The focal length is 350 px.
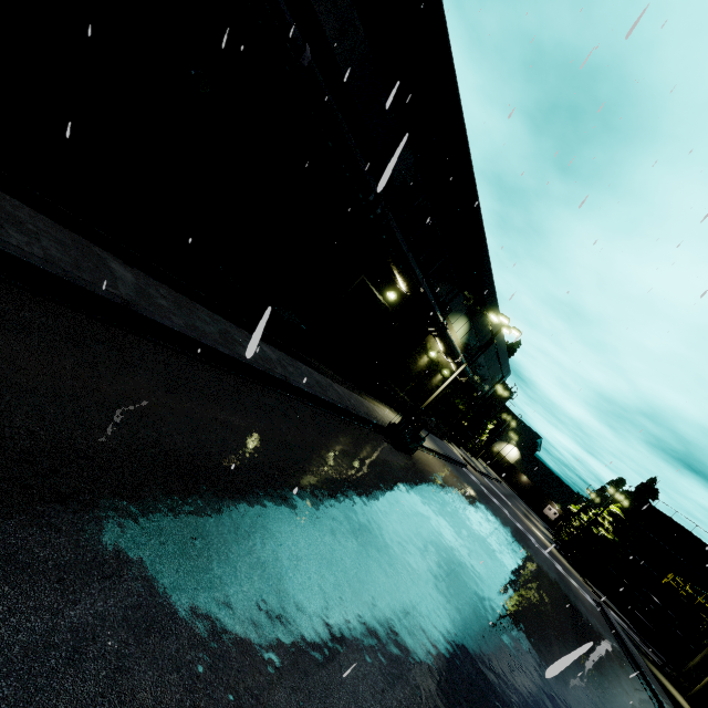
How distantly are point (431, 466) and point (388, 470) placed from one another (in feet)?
31.3

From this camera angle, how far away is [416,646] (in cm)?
546

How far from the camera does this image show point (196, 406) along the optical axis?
610 centimetres

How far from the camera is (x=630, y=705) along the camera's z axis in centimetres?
1238

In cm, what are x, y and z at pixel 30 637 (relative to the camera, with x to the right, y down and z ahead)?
(-210, 184, 229)

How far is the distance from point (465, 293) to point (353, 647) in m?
20.2

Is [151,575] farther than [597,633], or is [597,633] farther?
[597,633]

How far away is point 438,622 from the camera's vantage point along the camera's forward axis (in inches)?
260

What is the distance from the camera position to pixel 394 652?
4.95 meters

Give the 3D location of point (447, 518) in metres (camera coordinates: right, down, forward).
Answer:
(3.61, 6.35, 13.68)

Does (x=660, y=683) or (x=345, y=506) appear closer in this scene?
(x=345, y=506)

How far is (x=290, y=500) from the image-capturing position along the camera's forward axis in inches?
237

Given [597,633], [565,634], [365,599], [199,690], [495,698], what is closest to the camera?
[199,690]

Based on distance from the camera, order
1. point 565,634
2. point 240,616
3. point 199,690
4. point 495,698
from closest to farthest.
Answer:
point 199,690 → point 240,616 → point 495,698 → point 565,634

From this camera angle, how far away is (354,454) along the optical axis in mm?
11008

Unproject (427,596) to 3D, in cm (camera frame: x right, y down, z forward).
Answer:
(147, 486, 709)

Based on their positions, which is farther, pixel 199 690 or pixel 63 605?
pixel 199 690

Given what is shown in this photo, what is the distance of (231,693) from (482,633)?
22.8 feet

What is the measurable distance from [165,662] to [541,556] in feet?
104

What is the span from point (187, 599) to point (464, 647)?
5.81 metres

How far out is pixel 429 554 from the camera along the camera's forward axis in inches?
356

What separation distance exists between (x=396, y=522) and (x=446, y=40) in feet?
46.4

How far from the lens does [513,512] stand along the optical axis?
40.5 metres
